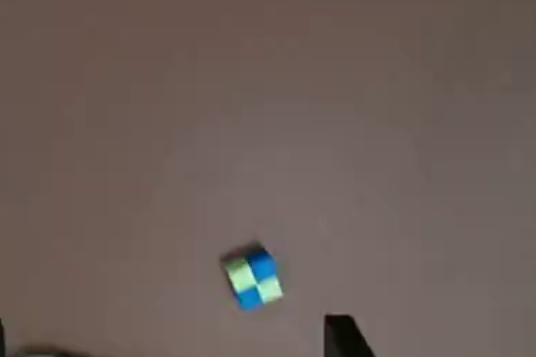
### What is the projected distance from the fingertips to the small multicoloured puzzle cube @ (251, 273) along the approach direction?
31.8 cm

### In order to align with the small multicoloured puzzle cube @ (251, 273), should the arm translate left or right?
right

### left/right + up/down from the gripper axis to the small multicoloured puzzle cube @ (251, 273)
5.4 cm to the right, 11.1 cm down

